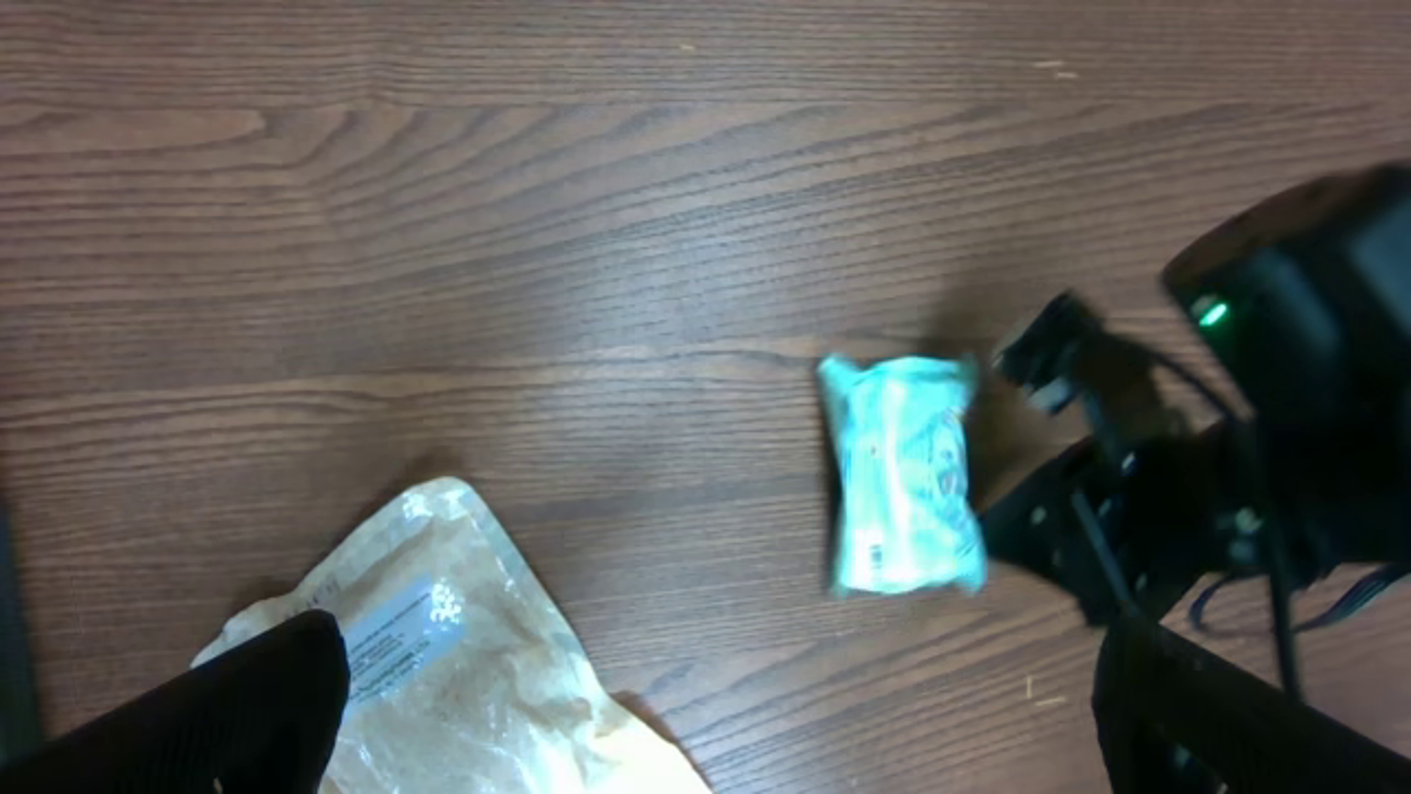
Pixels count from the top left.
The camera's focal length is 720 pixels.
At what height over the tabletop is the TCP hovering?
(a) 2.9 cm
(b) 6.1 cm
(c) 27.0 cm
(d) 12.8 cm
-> c
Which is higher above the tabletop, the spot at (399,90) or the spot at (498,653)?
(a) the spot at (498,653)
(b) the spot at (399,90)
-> a
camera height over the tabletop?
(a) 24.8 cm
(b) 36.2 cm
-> b
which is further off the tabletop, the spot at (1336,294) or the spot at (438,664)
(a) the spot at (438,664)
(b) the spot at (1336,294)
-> b
